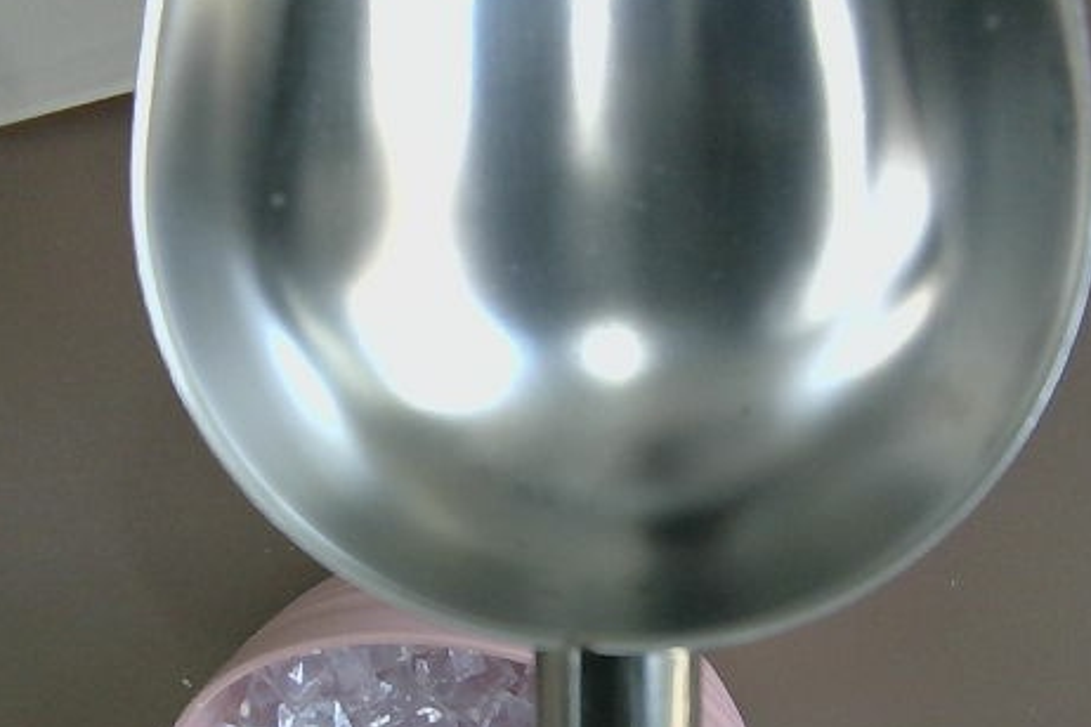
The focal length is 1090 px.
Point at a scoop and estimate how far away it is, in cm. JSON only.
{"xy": [617, 251], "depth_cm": 12.9}
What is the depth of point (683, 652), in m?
0.108
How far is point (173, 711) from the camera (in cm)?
48.1
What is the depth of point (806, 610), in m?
0.121
